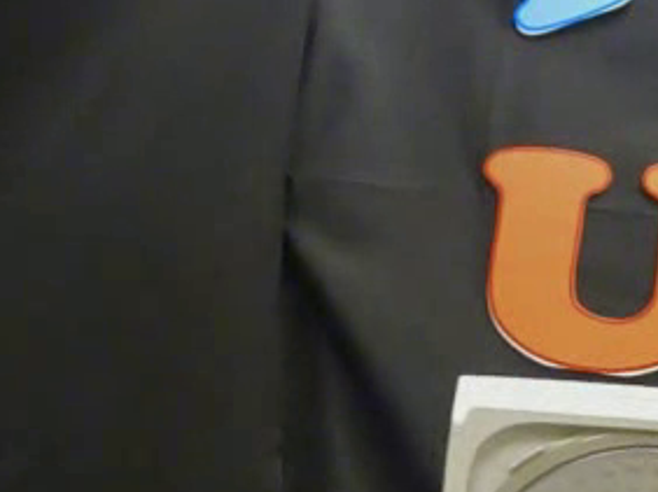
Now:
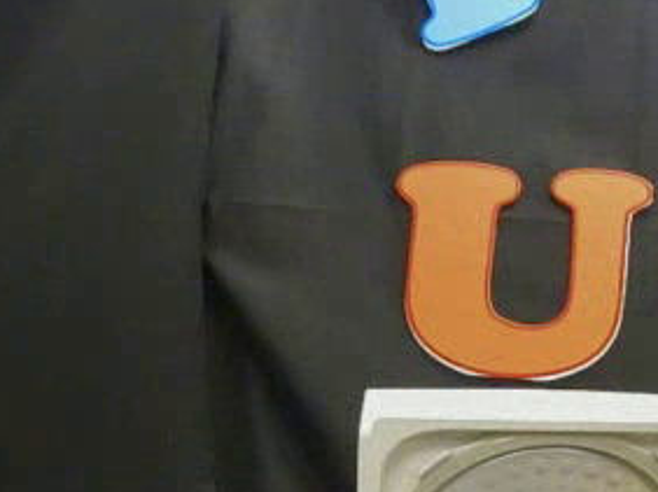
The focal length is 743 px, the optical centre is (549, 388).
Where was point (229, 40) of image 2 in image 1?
[319, 15]
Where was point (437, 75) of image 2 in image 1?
[529, 60]
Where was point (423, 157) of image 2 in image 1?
[512, 142]
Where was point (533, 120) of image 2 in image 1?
[625, 110]
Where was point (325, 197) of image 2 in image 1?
[411, 177]
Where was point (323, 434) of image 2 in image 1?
[396, 420]
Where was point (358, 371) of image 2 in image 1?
[434, 357]
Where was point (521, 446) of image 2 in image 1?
[616, 444]
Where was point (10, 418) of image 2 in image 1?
[74, 387]
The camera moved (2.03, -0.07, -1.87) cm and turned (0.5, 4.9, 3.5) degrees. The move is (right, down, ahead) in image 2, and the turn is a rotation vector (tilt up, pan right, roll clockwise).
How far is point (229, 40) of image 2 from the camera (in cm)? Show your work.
In image 1: (319, 15)
Lens distortion: too large to triangulate
Estimated depth: about 84.0 cm
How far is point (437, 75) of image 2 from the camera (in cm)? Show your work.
In image 1: (529, 60)
Lens distortion: too large to triangulate
Estimated depth: about 86.7 cm
